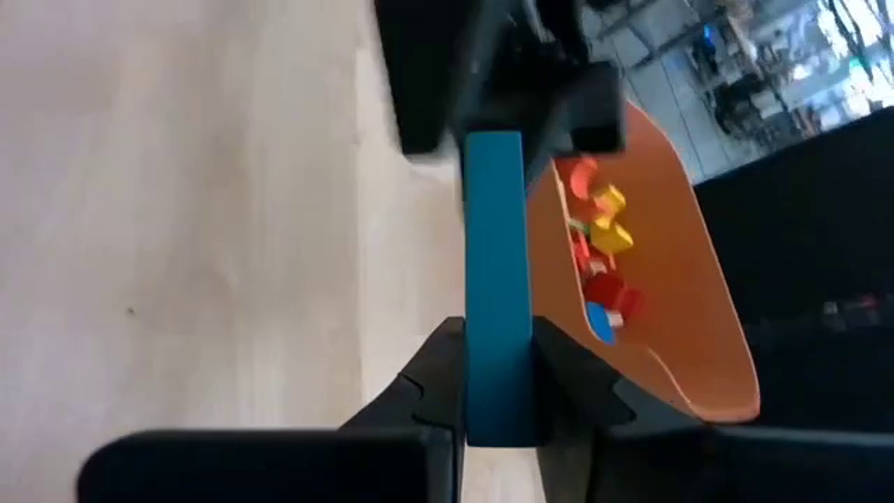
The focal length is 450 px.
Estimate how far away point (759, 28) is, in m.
4.57
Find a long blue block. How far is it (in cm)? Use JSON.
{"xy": [500, 424], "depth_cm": 8.4}
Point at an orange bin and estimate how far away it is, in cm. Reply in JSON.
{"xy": [678, 351], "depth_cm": 42.0}
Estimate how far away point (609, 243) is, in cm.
45.1
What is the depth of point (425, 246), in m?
0.34
